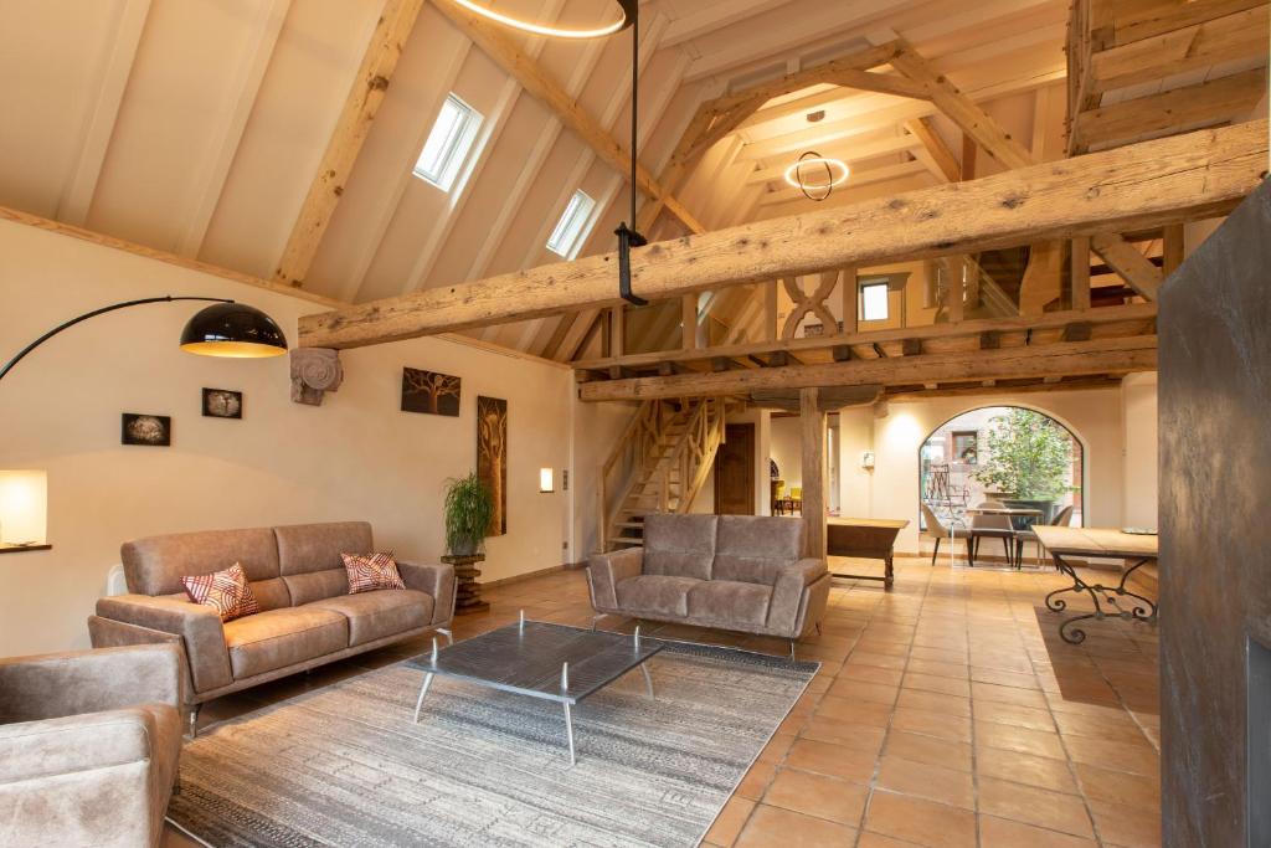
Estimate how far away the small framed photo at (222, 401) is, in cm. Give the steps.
Endpoints: (202, 403), (243, 403)
Physical span ≈ 28.9 cm
Span in pixels = 243 - 202 = 41 px
Focal length ≈ 620 px
Depth = focal length × physical span / span in pixels = 620 × 28.9 / 41 = 437.0 cm
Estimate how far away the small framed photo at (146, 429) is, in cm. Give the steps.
Endpoints: (121, 429), (171, 430)
Physical span ≈ 31.9 cm
Span in pixels = √((171 - 121)² + (430 - 429)²) = 50 px
Depth = focal length × physical span / span in pixels = 620 × 31.9 / 50 = 395.6 cm
